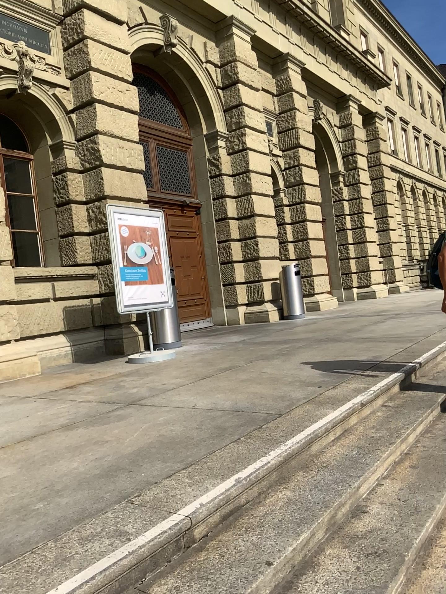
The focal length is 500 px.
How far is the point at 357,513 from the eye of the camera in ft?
7.59

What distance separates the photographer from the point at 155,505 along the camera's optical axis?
6.47 feet

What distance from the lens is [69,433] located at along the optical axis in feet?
10.5

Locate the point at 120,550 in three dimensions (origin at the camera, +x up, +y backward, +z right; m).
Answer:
(-0.85, -1.63, -0.33)

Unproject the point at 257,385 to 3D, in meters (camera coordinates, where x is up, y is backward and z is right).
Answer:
(-0.75, -3.94, 0.28)

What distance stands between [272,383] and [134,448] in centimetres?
155

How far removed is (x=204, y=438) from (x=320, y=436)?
2.33 ft

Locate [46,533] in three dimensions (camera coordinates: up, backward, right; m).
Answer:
(-0.89, -1.81, -0.64)

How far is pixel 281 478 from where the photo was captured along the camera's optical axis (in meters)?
2.47

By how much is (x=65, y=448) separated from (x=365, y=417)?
6.30ft

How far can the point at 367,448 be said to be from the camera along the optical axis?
2787 mm

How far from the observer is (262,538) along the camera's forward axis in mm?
1903

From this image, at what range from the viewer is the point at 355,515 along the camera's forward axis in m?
2.29

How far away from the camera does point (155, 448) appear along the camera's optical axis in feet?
8.81

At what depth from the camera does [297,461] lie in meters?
2.66
